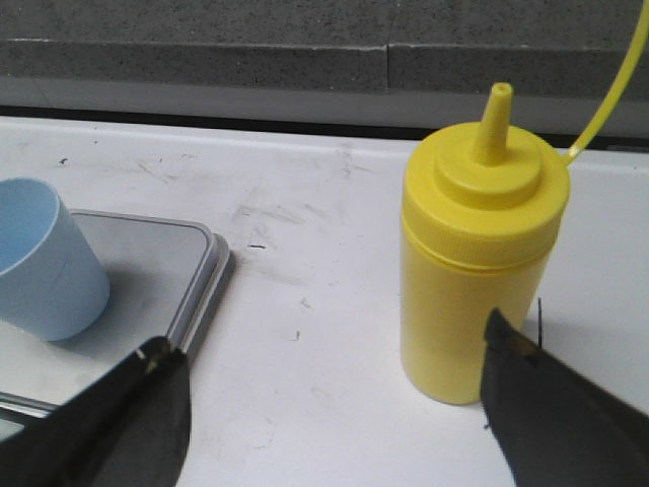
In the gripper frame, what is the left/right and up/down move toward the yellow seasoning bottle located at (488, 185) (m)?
Right by 0.055 metres; up by 0.025 metres
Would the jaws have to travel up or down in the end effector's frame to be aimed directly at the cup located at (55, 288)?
Down
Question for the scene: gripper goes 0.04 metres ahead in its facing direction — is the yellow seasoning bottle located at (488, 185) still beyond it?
Yes
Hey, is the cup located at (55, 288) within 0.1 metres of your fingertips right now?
No
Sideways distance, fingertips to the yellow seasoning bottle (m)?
Right by 0.055 metres
